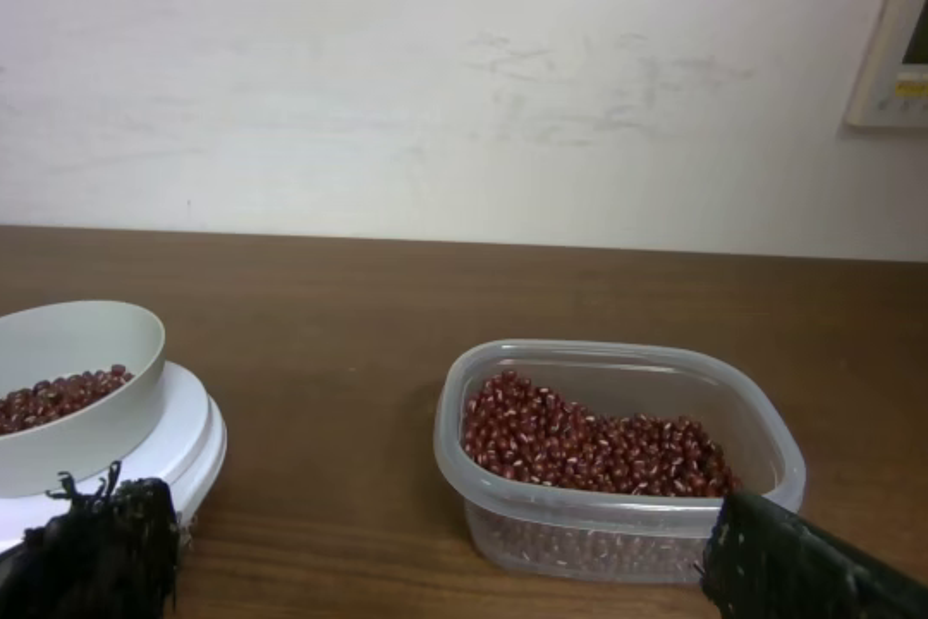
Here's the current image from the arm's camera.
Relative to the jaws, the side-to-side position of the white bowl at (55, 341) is 23.3 cm to the left.
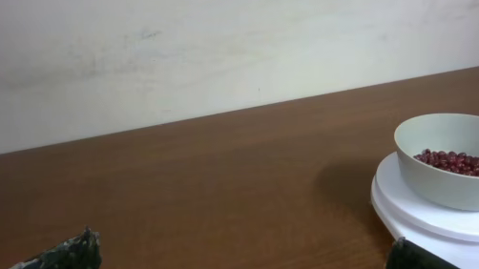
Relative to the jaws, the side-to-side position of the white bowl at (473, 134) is 24.0 cm to the right.
